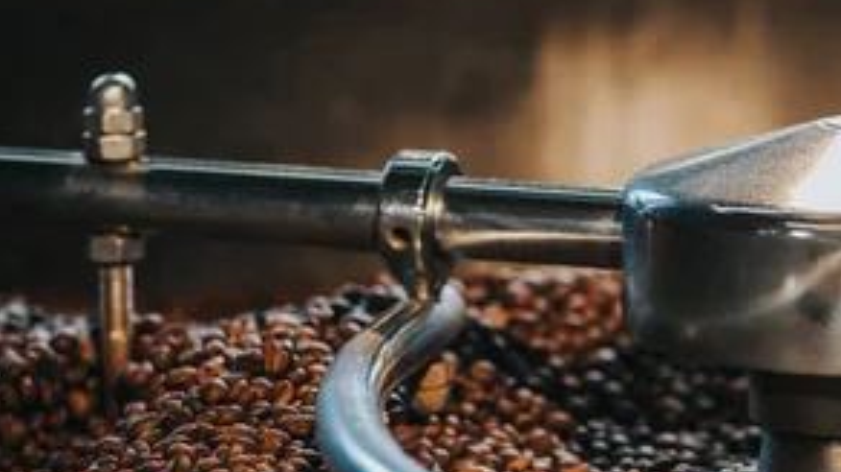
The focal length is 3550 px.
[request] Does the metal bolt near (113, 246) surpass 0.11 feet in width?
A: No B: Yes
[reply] A
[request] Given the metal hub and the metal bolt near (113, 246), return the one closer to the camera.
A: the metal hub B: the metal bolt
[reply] A
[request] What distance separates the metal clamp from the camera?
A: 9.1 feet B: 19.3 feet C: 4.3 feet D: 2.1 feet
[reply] C
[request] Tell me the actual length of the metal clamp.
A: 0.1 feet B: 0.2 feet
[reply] B
